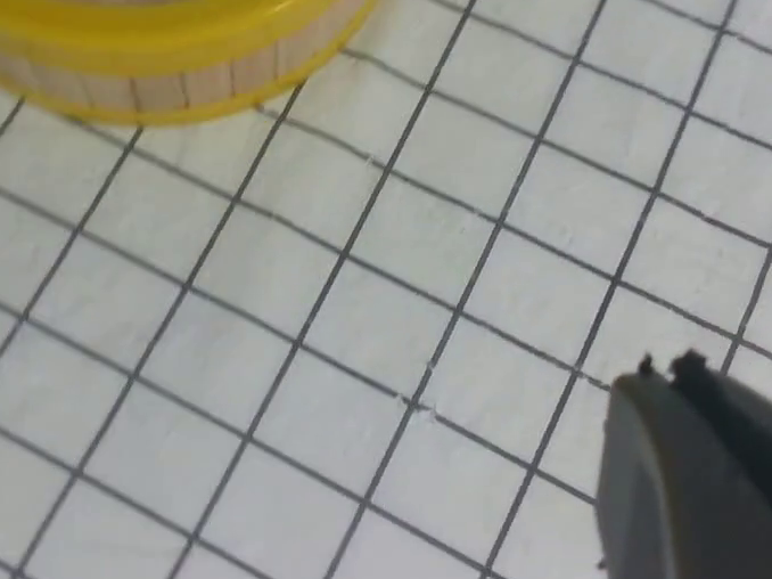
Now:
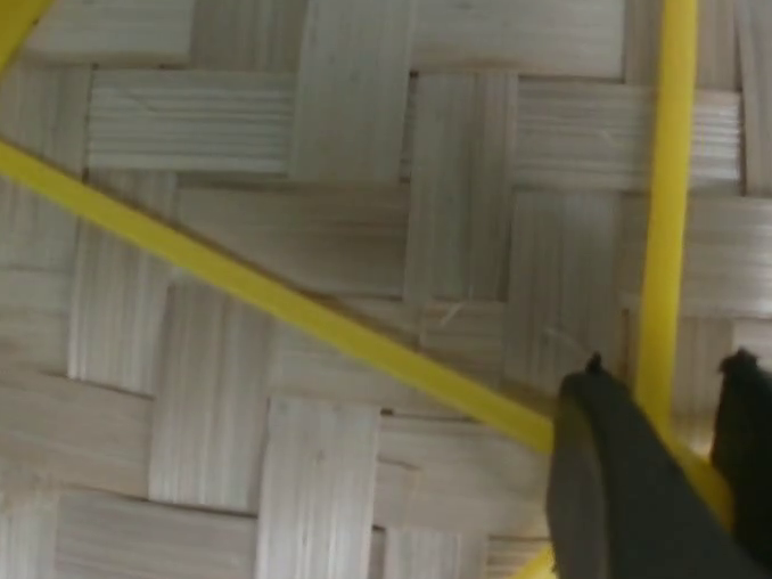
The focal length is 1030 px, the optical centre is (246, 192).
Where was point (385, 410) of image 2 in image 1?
out of view
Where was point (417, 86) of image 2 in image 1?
out of view
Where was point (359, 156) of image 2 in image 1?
out of view
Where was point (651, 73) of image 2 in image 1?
out of view
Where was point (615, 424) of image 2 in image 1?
on the gripper
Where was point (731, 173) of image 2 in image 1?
out of view
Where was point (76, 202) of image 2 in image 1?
out of view
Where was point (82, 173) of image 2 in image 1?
out of view
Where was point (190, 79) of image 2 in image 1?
out of view
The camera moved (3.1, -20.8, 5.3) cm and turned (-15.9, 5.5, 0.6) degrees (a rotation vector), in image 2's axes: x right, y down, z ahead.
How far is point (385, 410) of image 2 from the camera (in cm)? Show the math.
Same point in image 1: out of view, so can't triangulate
Depth by eye ~ 15.4 cm
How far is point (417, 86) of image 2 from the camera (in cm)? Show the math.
Same point in image 1: out of view, so can't triangulate
Depth by eye ~ 15.8 cm
